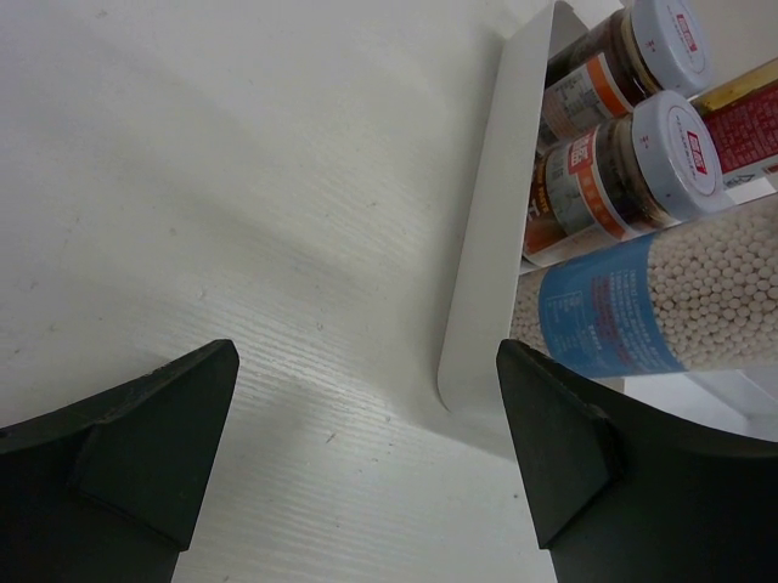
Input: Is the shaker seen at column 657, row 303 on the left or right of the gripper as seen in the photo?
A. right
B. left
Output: A
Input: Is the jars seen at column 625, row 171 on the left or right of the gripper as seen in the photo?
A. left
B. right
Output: B
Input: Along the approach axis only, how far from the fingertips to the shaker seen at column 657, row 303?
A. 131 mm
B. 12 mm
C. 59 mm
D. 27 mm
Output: D
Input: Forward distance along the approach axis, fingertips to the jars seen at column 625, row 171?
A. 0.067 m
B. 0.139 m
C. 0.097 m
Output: C
